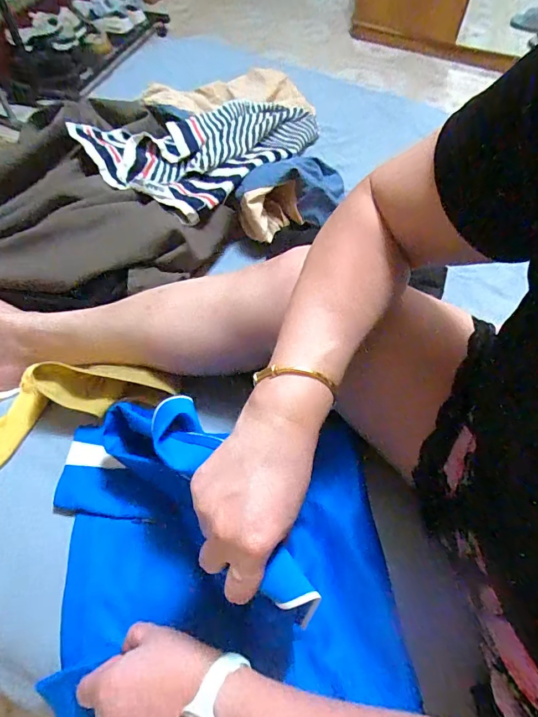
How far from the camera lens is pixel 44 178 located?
1.923 ft

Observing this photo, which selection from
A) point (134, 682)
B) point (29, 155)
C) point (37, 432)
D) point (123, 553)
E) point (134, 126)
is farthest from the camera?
point (134, 126)

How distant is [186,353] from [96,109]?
50.1 centimetres

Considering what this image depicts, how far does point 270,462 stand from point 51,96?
2.292 metres

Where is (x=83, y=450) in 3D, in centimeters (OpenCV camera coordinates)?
(-21.9, 10.8, 50.7)

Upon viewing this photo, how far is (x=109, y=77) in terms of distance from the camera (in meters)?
1.975

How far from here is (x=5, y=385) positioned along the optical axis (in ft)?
1.886

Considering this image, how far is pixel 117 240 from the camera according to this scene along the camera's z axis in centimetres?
58.0

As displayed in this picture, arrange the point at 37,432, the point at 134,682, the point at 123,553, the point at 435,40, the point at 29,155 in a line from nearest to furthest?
the point at 134,682, the point at 123,553, the point at 37,432, the point at 29,155, the point at 435,40

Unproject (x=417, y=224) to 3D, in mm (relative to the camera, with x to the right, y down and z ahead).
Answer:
(126, -114, 365)

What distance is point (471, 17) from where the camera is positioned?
79.33 inches

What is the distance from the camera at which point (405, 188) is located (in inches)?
14.01

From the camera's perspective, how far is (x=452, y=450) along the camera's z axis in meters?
0.426

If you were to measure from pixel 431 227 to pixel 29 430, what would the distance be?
50.5 centimetres

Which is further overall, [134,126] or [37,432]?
[134,126]

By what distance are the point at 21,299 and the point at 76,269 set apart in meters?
0.086

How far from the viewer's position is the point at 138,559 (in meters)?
0.458

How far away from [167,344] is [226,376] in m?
0.079

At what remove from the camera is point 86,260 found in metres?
0.566

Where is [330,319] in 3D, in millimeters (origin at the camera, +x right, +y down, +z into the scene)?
(50, -32, 347)

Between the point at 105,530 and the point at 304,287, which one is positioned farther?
the point at 105,530

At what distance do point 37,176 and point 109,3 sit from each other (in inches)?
71.44

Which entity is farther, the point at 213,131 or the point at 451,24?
the point at 451,24
